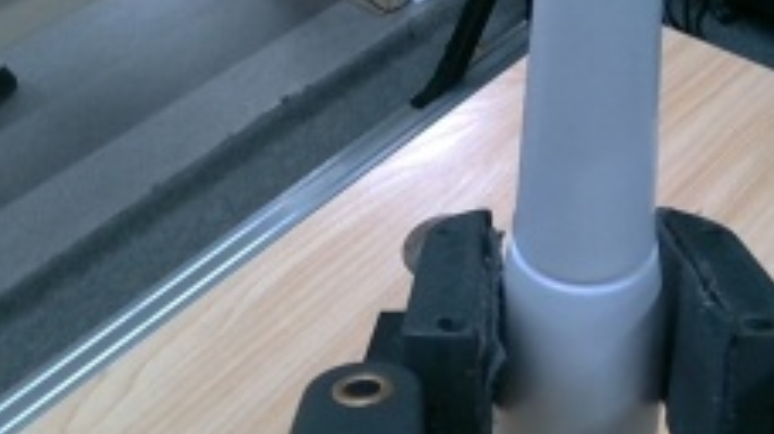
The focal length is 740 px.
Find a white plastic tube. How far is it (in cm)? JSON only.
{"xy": [582, 269], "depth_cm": 8.7}
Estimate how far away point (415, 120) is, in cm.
144.6
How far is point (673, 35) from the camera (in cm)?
53.6
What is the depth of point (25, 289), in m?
1.262
